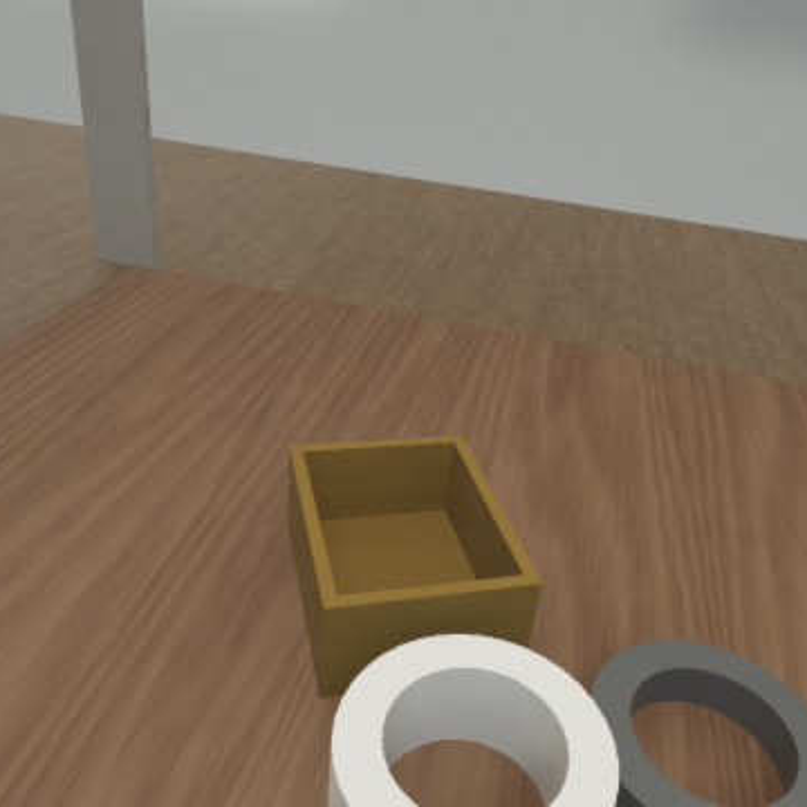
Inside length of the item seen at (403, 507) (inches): 4.8
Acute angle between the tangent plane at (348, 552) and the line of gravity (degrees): 90
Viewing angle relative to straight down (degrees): 61
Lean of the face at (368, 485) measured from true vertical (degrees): 0
